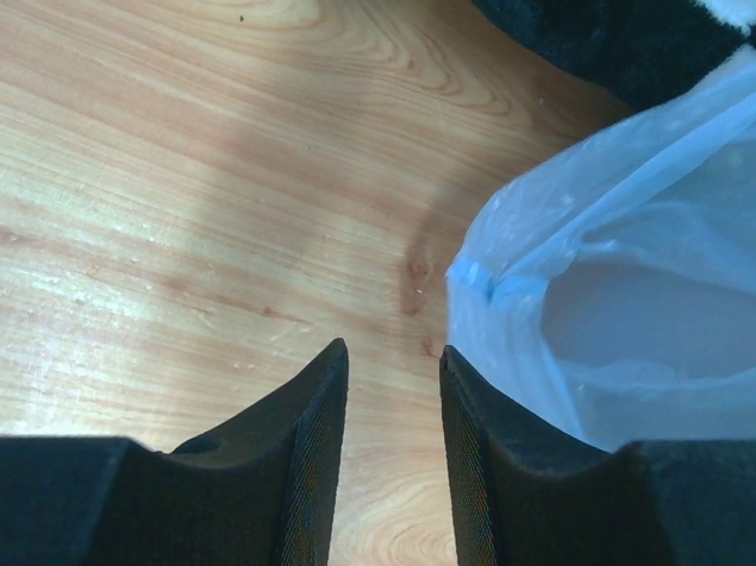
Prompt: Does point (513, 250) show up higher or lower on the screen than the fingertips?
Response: higher

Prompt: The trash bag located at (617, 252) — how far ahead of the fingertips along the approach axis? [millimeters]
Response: ~77 mm

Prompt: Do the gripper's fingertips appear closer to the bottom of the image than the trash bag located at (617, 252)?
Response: yes

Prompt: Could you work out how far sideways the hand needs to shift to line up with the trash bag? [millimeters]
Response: 97 mm to the right

